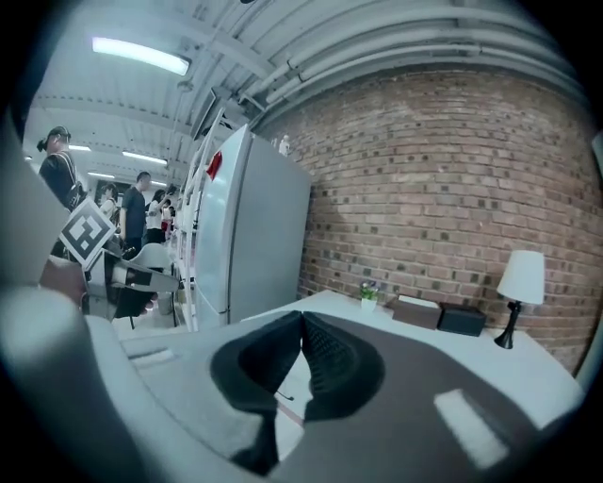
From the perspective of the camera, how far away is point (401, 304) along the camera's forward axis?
1.742ft

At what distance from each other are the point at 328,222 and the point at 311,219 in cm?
14.1

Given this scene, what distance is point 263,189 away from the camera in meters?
0.663

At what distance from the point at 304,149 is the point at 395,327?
1.362 metres

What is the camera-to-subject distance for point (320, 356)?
7.9cm

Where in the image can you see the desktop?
(431, 339)

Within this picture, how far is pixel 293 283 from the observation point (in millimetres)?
963

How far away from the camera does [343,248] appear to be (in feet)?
2.816

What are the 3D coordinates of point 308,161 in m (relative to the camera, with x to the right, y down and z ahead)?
(0.081, -0.670, 1.070)

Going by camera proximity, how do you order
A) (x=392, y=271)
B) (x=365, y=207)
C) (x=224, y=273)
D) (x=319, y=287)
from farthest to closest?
1. (x=319, y=287)
2. (x=365, y=207)
3. (x=392, y=271)
4. (x=224, y=273)

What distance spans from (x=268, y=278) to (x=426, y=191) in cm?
96.7

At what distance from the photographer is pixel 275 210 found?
2.449 ft

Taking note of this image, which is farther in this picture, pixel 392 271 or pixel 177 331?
pixel 177 331

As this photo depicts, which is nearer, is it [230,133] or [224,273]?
[224,273]

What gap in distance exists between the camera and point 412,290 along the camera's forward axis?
604mm

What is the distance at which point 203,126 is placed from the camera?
1692 millimetres

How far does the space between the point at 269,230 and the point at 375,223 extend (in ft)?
1.904

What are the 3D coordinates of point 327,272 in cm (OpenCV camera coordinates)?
(18.9, 18.2, 91.9)
